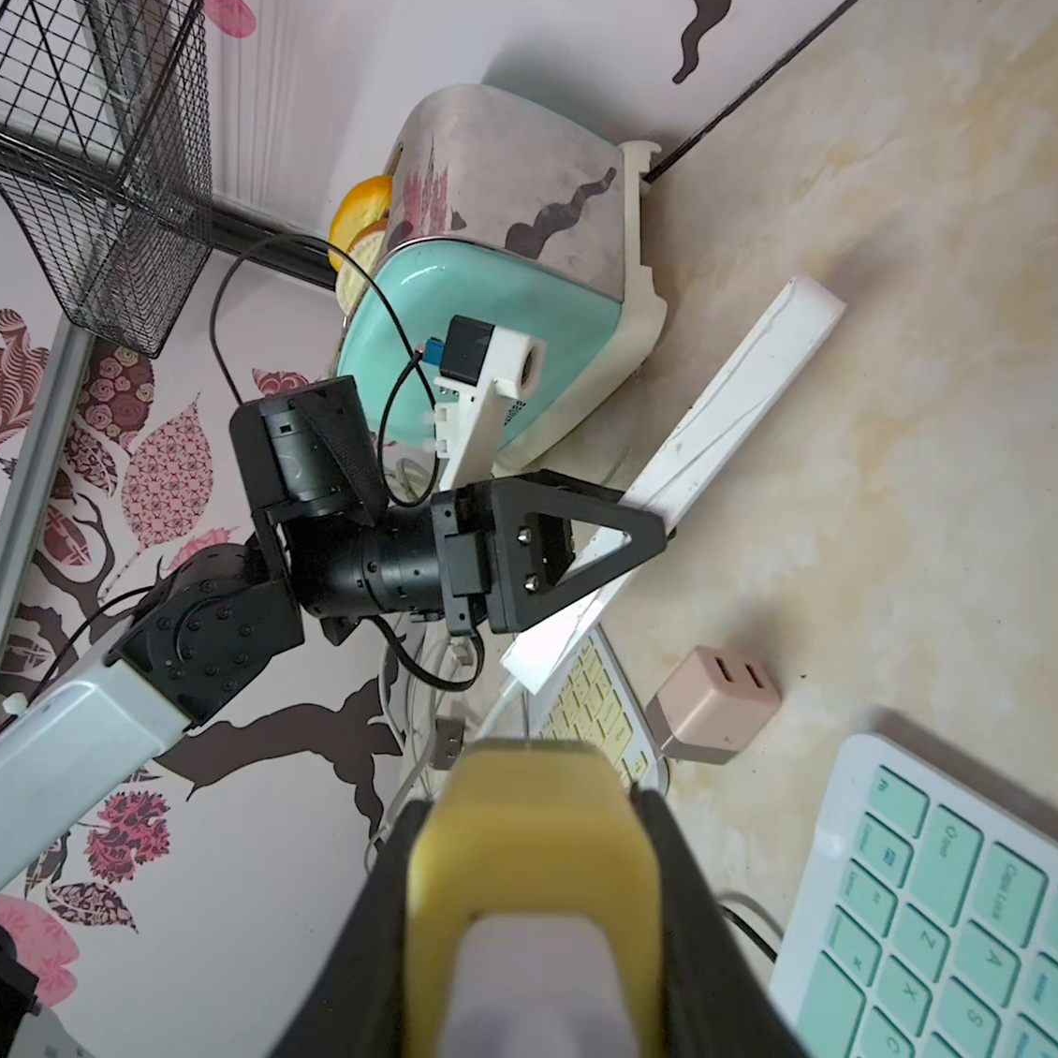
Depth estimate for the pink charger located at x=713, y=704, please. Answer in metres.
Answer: roughly 0.270 m
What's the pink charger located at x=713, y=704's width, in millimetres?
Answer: roughly 57 mm
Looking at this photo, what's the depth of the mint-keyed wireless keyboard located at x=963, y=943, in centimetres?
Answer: roughly 19.2 cm
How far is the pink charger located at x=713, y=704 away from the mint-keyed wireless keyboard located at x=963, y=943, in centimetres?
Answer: roughly 10.3 cm
